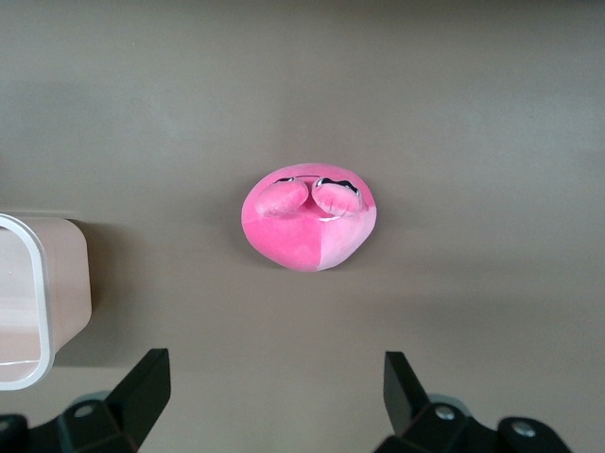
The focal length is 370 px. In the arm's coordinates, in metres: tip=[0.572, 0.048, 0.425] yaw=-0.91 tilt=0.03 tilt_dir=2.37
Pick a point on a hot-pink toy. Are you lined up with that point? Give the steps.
Hot-pink toy: pixel (309, 212)
Spot straight below the gripper: (301, 248)
Gap right in the image ≈ 0.011 m
Gap up in the image ≈ 0.045 m
Image right, in the arm's axes = (cos(yaw), sin(yaw)) = (cos(-0.91), sin(-0.91)) = (0.614, -0.790)
Image up, in the arm's axes = (-sin(yaw), cos(yaw)) = (0.790, 0.614)
Move = gap right × image right + gap up × image up = 0.011 × (0.614, -0.790) + 0.045 × (0.790, 0.614) = (0.042, 0.019) m
New position = tip + move = (0.572, 0.048) + (0.042, 0.019) = (0.614, 0.067) m
Distance to move = √(0.042² + 0.019²) = 0.046 m
Lined up (within 0.02 m)? 0.046 ≥ 0.02, so no
